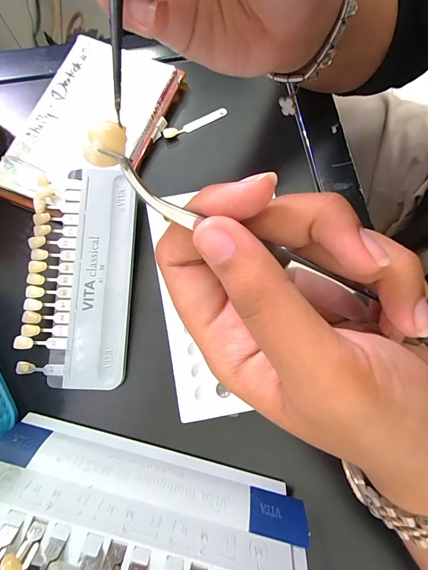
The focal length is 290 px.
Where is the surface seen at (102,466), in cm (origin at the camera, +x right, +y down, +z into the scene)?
(-6.2, 10.1, 16.2)

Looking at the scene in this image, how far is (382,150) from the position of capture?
0.366 meters

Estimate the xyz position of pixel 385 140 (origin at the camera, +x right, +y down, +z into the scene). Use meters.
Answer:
(0.214, -0.180, 0.365)

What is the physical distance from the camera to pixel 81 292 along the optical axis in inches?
7.61

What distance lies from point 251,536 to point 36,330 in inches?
6.74

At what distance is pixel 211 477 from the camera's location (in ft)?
0.555

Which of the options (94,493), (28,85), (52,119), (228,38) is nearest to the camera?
(228,38)

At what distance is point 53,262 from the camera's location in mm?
198

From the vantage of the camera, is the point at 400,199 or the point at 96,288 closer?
the point at 96,288

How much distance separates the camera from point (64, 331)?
0.633 feet

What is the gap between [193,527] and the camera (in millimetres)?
146

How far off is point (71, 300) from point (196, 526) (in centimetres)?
14.9

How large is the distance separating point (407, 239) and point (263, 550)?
0.335 m

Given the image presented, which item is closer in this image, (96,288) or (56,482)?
(56,482)

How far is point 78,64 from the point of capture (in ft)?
0.763

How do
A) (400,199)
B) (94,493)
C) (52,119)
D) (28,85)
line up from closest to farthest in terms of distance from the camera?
(94,493), (52,119), (28,85), (400,199)

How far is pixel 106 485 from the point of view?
0.155 meters

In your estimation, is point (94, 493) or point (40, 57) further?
point (40, 57)

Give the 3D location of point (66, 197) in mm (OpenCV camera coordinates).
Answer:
(-103, -61, 204)

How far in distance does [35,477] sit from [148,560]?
70 millimetres

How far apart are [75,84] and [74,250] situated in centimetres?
13.8

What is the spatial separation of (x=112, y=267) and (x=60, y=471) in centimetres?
12.0

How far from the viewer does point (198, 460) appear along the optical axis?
17.8cm
